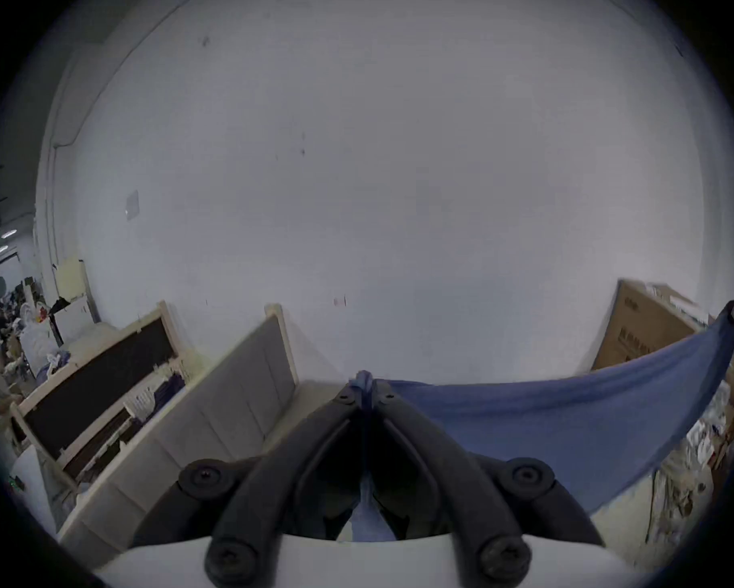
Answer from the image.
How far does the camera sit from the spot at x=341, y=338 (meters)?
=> Depth: 0.900 m.
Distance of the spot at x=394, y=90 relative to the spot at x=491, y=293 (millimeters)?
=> It comes to 764 mm.
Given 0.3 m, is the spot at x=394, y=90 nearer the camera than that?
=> no
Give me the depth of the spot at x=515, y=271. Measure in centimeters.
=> About 69.3 cm.
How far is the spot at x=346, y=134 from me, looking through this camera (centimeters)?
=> Its depth is about 62.0 cm.
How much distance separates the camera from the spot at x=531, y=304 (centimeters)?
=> Around 72.1 cm.
